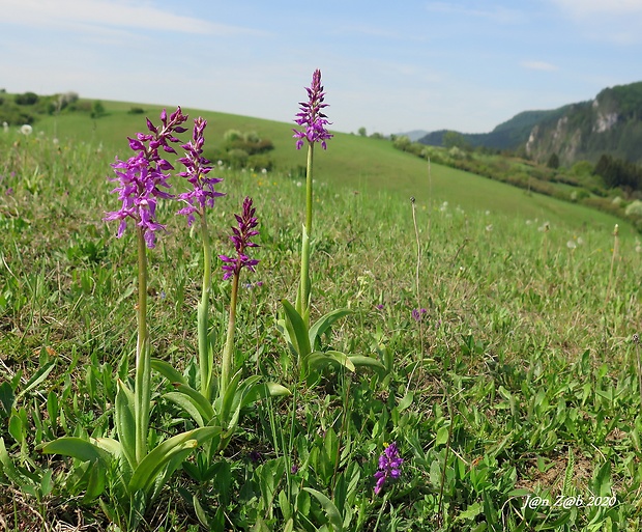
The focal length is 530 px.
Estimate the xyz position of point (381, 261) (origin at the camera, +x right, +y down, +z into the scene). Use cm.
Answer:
(63, -4, 558)

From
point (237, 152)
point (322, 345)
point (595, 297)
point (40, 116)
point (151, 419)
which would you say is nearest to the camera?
point (151, 419)

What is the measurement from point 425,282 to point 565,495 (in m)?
2.60

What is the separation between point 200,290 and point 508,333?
2.67m

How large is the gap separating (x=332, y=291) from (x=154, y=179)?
2.77m

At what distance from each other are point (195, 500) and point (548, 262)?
6234mm

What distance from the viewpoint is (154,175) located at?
2096 mm

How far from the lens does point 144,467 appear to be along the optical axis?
2.32 metres

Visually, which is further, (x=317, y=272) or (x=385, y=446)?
(x=317, y=272)

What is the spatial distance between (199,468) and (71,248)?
2.72 metres

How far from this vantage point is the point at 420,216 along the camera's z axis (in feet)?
29.9

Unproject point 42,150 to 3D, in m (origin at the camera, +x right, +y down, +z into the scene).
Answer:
(-3.99, -1.65, 7.67)

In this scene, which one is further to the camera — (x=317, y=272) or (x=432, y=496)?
(x=317, y=272)

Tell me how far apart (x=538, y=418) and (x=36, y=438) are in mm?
3105

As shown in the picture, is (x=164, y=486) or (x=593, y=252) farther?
(x=593, y=252)

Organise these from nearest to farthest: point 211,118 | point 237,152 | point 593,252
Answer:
point 593,252 → point 237,152 → point 211,118

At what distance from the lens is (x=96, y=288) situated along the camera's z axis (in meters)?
4.09

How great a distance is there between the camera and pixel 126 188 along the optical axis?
209 centimetres

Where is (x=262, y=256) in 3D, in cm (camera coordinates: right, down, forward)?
(-57, -9, 516)

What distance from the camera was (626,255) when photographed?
9.59 metres

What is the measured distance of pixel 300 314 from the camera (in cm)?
343

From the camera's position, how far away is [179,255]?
185 inches

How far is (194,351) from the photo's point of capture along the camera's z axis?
143 inches
